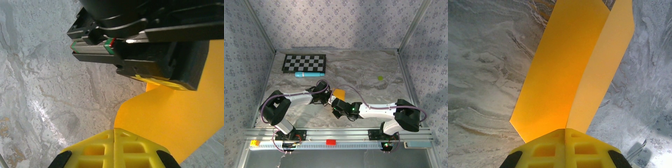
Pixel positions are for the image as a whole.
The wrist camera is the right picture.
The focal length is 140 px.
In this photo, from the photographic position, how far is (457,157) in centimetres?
7.9

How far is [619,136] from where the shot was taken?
0.281 m

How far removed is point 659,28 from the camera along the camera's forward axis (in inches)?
7.06

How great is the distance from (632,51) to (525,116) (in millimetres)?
141

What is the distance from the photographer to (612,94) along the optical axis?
0.573 feet

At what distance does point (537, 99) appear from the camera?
0.090 metres

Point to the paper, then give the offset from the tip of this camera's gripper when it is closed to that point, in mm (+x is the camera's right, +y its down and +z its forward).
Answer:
(563, 63), offset (0, -48, -5)

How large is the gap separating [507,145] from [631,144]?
0.408 m

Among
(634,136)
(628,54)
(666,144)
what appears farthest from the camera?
(666,144)

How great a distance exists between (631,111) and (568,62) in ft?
0.733

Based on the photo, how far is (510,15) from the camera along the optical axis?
0.215 feet

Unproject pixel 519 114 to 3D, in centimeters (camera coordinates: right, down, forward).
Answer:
(-2.8, 2.0, 9.1)

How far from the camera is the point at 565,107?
0.098m

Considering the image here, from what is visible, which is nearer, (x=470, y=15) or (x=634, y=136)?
(x=470, y=15)

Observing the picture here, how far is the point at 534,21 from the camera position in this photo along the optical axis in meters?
0.074

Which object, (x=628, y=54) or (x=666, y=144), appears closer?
(x=628, y=54)

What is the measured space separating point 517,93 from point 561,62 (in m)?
0.034

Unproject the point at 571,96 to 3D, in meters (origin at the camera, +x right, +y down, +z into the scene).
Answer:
(0.007, 0.009, 0.097)
